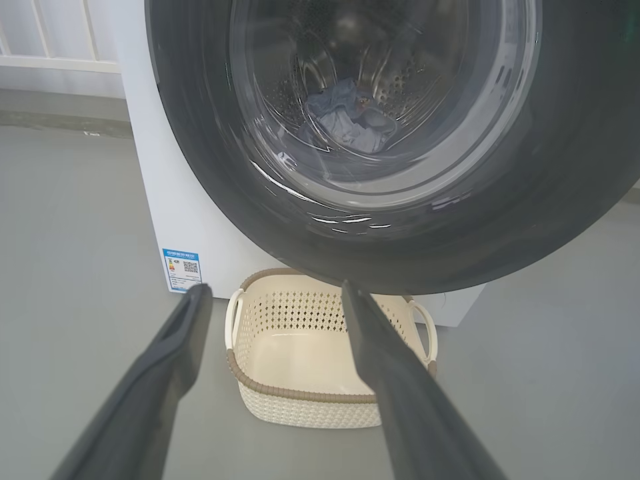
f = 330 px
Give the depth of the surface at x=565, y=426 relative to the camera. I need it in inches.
22 inches.
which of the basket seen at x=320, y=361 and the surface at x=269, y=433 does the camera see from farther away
The basket seen at x=320, y=361.
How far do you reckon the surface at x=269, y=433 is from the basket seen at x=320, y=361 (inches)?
6 inches.
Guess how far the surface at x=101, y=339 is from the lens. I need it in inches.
21 inches.
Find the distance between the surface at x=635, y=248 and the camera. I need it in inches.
41 inches.
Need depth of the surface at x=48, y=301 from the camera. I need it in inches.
23 inches.
